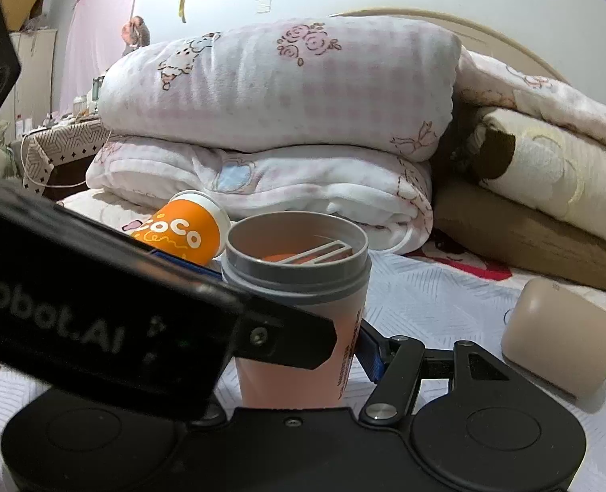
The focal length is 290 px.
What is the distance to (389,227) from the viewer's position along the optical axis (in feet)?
1.214

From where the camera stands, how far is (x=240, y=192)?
415 mm

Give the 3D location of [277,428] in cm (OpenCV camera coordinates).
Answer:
(-0.5, 3.7, 5.3)

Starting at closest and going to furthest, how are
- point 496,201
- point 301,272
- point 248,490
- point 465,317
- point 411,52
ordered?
point 248,490 → point 301,272 → point 465,317 → point 411,52 → point 496,201

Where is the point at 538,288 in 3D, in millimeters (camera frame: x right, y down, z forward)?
(195, 32, 187)

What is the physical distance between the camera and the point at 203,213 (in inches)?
11.00

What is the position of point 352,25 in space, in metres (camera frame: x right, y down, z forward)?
(0.067, -0.287, 0.305)

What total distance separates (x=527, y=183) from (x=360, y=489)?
48.4cm

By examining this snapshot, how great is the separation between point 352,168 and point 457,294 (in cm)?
19.6

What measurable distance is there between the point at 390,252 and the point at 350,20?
321 millimetres

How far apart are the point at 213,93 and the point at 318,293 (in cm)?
38.9

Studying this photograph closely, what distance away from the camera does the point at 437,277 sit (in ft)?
1.054

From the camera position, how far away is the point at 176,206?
0.901 ft

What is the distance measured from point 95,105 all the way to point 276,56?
1.303 m

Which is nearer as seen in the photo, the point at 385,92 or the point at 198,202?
the point at 198,202

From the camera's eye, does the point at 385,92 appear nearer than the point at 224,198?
Yes

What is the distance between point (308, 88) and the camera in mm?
333

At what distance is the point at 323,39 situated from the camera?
0.307 m

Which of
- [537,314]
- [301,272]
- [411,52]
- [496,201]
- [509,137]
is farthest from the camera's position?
[496,201]

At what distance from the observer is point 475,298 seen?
0.292 meters

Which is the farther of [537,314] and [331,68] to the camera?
[331,68]

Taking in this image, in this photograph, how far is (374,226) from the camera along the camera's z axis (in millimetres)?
379

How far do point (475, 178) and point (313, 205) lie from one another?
0.952ft
